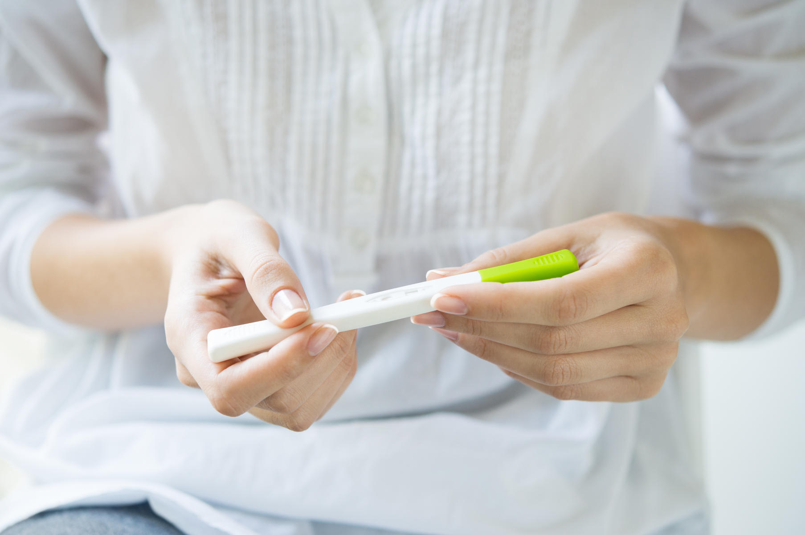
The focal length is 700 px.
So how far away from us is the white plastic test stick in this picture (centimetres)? 25.4
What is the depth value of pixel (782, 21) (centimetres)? 34.4
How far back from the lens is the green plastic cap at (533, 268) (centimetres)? 26.9
